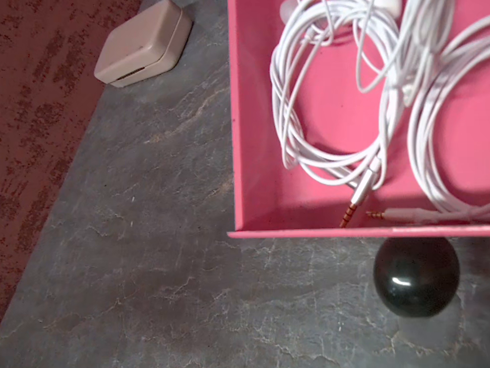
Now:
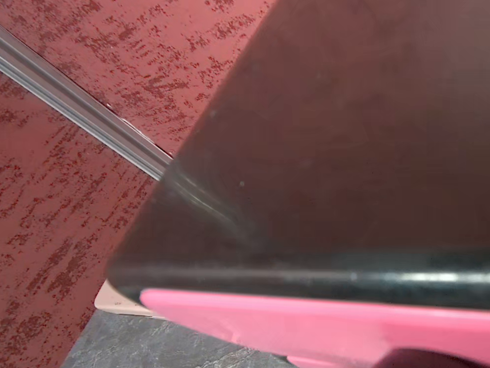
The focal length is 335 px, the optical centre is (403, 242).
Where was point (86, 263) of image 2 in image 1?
[84, 60]
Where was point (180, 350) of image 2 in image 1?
[173, 88]
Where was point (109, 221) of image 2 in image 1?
[97, 18]
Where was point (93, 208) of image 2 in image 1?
[77, 1]
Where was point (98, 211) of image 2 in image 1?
[83, 5]
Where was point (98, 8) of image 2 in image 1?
out of view
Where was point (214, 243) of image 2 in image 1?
out of view
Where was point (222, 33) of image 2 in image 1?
out of view
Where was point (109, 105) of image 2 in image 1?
out of view
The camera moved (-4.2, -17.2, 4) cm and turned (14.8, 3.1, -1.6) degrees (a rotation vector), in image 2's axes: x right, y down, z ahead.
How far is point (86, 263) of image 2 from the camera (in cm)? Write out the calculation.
Match in image 1: (84, 60)
Lens distortion: small, but non-square pixels can throw off triangulation
Depth by eye ≈ 51.0 cm
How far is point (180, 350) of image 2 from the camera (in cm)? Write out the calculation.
Match in image 1: (173, 88)
Lens distortion: small, but non-square pixels can throw off triangulation
Depth by eye ≈ 34.6 cm
